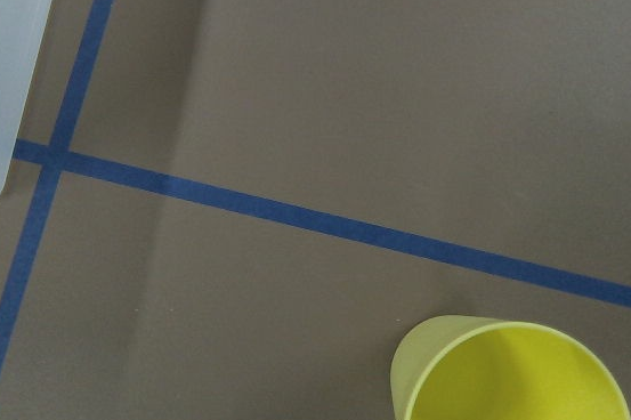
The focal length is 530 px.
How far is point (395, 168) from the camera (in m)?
0.263
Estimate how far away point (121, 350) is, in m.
0.249
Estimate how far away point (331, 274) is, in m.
0.256
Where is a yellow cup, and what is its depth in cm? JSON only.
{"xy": [464, 371], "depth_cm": 25.0}
